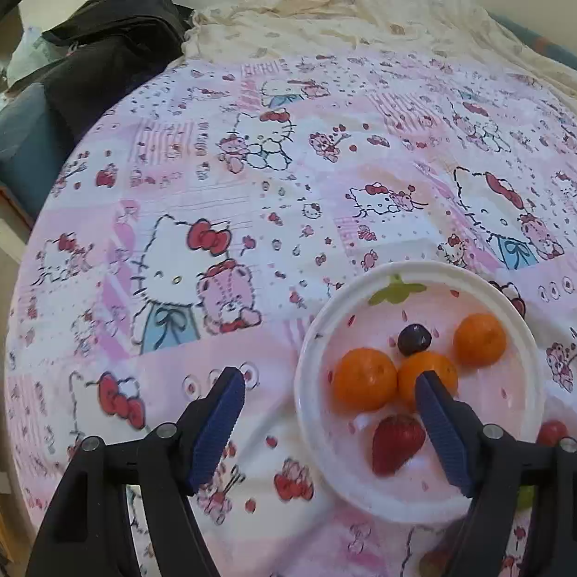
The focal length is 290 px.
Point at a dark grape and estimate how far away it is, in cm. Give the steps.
Pixel: (415, 340)
Endpoints: (396, 345), (430, 333)
Apparent size = sqrt((430 - 396)^2 + (345 - 333)^2) = 36 px
Real size: about 2.7 cm
Distance from the camera = focal length * real size / apparent size = 290 * 2.7 / 36 = 21.8 cm
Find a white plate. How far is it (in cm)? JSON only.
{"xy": [322, 446], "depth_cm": 16.4}
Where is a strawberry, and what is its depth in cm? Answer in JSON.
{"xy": [394, 443], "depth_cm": 16.3}
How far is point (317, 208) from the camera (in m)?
0.25
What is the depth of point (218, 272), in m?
0.21
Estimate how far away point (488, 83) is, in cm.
45.5
